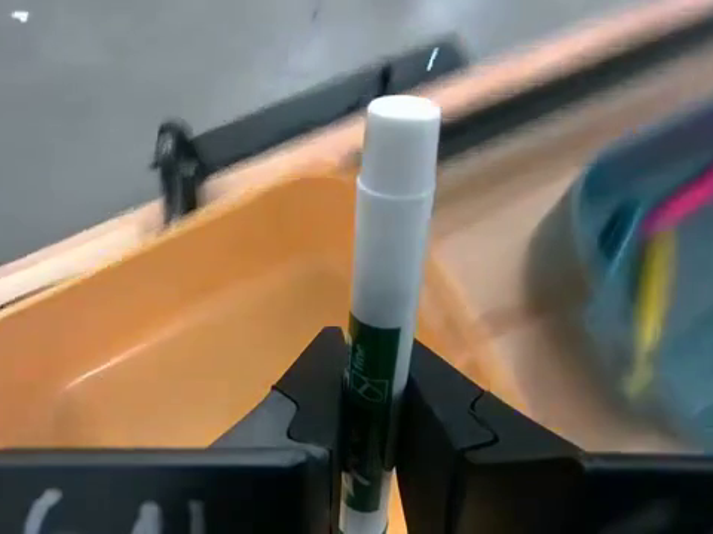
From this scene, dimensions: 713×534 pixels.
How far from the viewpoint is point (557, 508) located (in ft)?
0.145

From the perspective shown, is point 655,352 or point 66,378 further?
point 655,352

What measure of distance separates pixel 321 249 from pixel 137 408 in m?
0.119

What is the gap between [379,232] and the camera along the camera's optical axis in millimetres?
66

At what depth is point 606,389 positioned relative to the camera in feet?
0.819

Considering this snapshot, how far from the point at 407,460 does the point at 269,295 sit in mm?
168

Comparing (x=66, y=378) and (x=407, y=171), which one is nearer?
(x=407, y=171)

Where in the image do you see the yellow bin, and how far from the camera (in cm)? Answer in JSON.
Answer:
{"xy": [116, 370], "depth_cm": 22.6}

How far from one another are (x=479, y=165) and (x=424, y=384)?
0.213m

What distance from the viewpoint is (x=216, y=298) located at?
235 millimetres

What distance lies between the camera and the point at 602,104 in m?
0.283

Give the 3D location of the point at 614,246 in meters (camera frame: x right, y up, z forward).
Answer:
(0.134, 0.010, 0.259)

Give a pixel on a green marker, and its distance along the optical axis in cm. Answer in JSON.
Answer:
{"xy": [386, 282], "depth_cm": 6.8}

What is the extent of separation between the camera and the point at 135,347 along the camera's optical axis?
0.749 feet

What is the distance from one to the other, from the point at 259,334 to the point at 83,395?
8.8cm

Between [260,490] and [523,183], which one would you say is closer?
[260,490]

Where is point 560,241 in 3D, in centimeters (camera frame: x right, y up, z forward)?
(10.9, 1.4, 26.5)

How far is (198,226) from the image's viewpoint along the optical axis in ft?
0.560

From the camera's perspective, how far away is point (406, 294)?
0.229ft
